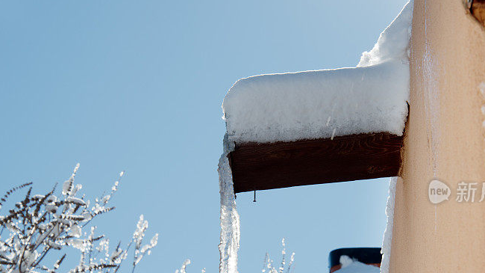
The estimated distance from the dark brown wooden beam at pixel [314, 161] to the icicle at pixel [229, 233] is 0.3 m.
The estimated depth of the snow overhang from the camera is 1.8 m.
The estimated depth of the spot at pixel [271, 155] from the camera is 1.9 m.
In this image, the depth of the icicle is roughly 2.0 m.
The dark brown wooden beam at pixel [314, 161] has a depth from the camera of 1.9 m.
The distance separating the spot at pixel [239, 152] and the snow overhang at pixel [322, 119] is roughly 0.2 m.
